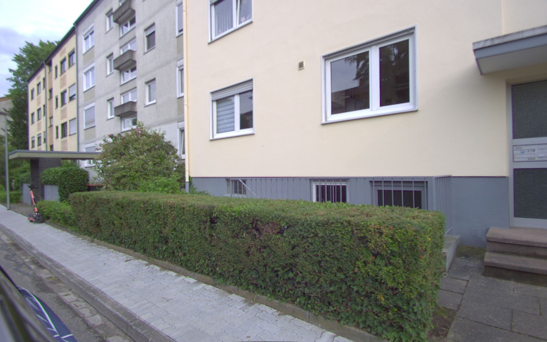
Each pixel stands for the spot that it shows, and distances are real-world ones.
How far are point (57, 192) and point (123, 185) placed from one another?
13.6 ft

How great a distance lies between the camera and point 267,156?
6.80 meters

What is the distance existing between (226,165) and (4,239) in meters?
6.15

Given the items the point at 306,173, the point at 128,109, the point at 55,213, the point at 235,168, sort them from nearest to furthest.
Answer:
the point at 306,173
the point at 235,168
the point at 55,213
the point at 128,109

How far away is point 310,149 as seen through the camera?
6.02 meters

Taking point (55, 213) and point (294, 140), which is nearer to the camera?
point (294, 140)

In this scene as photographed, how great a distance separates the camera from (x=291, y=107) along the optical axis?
6.37 m

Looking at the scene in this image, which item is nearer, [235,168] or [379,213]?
[379,213]

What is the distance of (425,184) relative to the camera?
456 cm

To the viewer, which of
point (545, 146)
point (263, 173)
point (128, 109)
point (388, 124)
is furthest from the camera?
point (128, 109)

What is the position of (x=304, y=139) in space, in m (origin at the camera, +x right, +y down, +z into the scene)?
(0.76, -0.64, 6.13)

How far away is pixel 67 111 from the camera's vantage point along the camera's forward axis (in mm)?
24054

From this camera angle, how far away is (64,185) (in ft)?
34.7

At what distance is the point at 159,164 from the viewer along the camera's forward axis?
365 inches

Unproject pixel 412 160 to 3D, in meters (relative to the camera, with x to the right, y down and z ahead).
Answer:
(2.39, -0.15, 4.72)

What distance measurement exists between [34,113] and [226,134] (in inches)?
1436

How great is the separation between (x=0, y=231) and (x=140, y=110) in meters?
8.57

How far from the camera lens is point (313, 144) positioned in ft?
19.6

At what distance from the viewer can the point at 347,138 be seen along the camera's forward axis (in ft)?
17.9

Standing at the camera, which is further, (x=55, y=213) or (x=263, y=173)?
(x=55, y=213)

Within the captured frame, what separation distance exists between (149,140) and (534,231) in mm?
9155

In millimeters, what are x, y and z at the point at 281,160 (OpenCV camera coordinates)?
(270, -218, 6546)

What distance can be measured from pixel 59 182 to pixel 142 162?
162 inches
